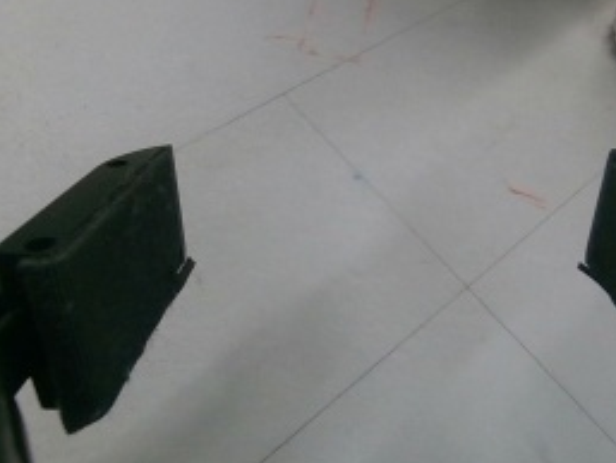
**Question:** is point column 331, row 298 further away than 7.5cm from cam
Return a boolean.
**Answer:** True

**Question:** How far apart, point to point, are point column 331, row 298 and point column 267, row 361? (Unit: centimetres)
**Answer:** 2.5cm.

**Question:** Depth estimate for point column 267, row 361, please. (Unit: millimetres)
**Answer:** 141mm.

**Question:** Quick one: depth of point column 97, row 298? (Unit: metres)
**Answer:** 0.076m.

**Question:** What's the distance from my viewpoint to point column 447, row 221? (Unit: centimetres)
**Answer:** 16.4cm.

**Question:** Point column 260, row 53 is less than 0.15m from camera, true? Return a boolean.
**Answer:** False

